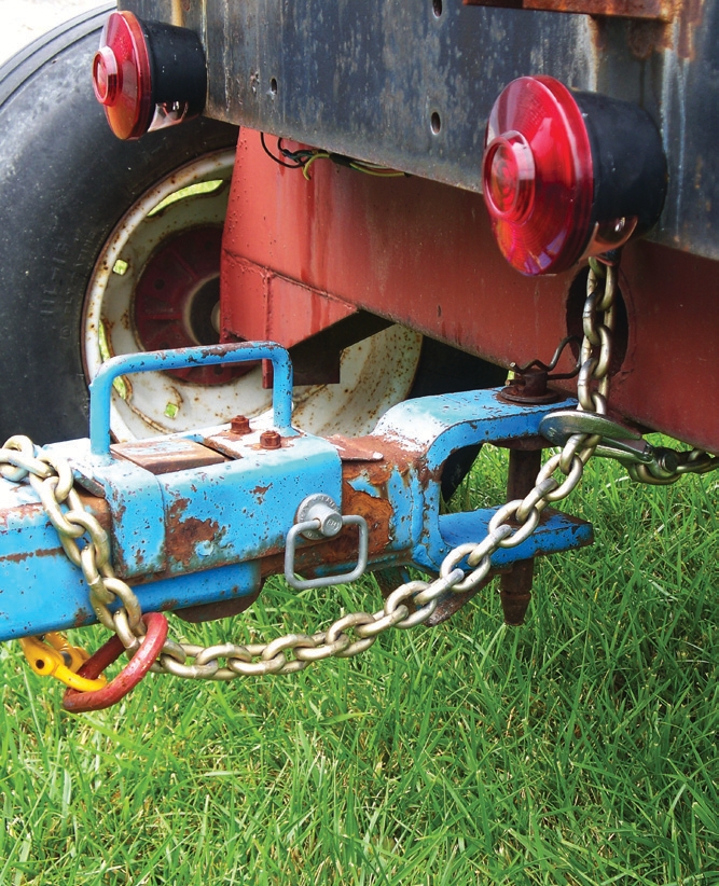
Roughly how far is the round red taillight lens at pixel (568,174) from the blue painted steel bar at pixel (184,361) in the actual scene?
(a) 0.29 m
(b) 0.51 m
a
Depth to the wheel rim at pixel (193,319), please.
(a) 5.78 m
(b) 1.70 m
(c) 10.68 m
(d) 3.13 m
b
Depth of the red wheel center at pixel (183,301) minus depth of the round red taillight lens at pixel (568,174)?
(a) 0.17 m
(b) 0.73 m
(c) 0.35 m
b
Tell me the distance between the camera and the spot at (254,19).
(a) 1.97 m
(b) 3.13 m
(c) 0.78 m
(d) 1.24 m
d
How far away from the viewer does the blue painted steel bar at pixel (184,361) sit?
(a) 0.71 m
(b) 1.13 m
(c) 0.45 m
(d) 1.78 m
b
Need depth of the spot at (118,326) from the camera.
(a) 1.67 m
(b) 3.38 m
a
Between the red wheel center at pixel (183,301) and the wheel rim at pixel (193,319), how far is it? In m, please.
0.02 m
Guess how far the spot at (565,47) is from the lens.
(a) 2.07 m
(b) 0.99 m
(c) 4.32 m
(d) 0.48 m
b
